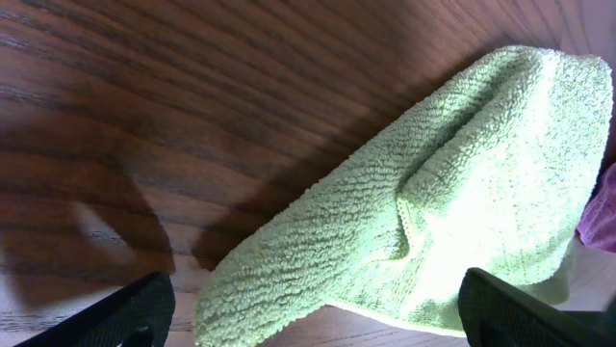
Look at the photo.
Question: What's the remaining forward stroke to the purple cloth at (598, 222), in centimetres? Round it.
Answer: Looks like 21 cm.

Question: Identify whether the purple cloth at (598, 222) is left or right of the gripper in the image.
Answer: Right, no doubt.

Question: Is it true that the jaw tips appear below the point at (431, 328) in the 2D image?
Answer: No.

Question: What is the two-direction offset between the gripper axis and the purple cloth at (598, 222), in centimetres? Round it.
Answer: Shift 31 cm to the right and 12 cm down.

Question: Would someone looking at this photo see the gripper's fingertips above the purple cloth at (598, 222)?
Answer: No.

